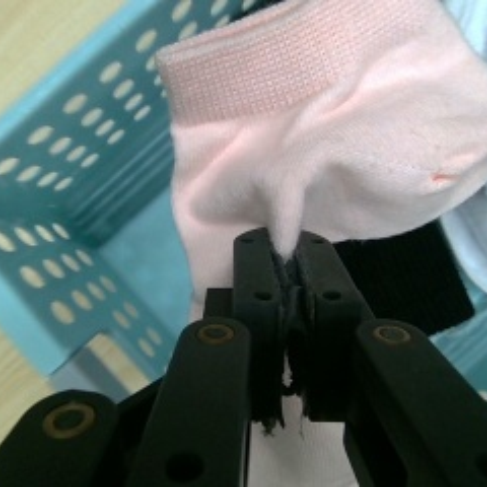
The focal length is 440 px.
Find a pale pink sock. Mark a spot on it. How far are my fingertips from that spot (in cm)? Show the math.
Where the fingertips would meet: pixel (279, 273), depth: about 11.4 cm
Pale pink sock: pixel (337, 153), depth: about 11.0 cm
Ahead = object depth - fingertip depth = 11.0 - 11.4 = -0.4 cm
Right of the fingertips: about 1.4 cm
Down from the fingertips: about -3.0 cm
Straight-line distance = sqrt(ahead^2 + right^2 + down^2) = sqrt((-0.4)^2 + 1.4^2 + (-3.0)^2) = 3.3 cm
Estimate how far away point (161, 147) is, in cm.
20.7
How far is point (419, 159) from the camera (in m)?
0.109
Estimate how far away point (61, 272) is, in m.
0.163
